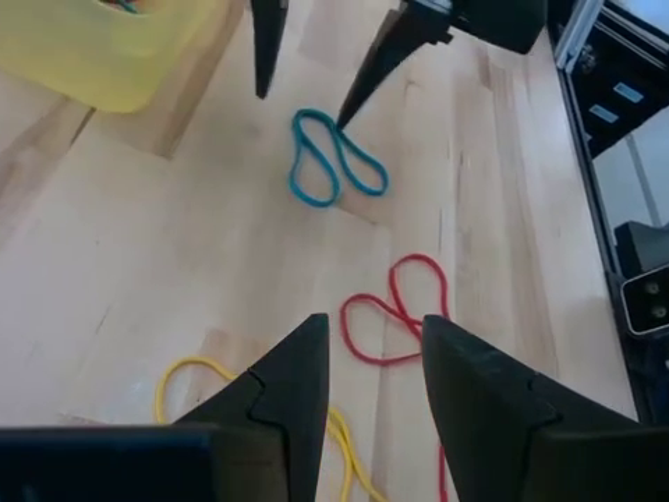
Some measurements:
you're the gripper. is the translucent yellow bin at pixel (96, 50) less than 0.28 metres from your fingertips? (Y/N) Y
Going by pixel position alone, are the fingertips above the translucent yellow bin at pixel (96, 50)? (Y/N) N
